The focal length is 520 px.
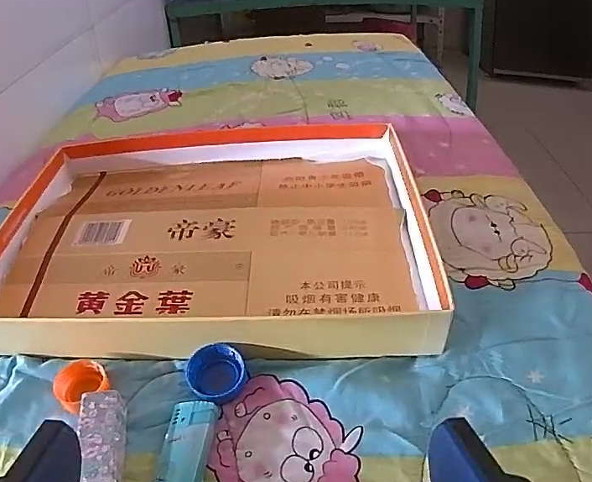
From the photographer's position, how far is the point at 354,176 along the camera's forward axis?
420mm

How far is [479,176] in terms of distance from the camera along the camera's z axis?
0.423 metres

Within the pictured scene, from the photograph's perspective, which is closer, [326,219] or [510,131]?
[326,219]

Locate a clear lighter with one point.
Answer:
[98, 472]

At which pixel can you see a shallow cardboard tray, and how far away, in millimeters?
(197, 342), 263 millimeters

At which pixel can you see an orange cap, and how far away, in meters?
(81,379), 0.260 meters

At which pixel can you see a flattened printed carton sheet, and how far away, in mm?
[205, 245], 348 mm

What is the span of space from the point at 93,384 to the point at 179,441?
0.074 m

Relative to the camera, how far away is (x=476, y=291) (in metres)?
0.310

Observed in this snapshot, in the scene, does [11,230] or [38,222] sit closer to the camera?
[11,230]

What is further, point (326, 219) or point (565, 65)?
point (565, 65)

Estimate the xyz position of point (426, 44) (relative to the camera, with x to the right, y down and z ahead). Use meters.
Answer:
(0.613, -0.915, 2.226)

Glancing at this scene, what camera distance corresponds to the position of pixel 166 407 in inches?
9.78

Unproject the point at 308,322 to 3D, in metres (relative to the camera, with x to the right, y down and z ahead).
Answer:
(0.006, 0.040, 0.254)

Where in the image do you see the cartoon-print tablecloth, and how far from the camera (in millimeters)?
(558,371), 255 millimeters

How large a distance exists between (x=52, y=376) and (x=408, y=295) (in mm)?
218

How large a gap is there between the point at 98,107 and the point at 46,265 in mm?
348

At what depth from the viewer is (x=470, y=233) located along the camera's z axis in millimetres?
358

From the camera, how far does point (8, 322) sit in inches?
10.16

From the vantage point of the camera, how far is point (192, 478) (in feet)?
0.676

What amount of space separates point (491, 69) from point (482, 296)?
2.158 m

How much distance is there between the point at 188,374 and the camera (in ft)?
0.826

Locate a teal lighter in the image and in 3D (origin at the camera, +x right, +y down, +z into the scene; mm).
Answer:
(176, 480), at (-52, 105, 204)
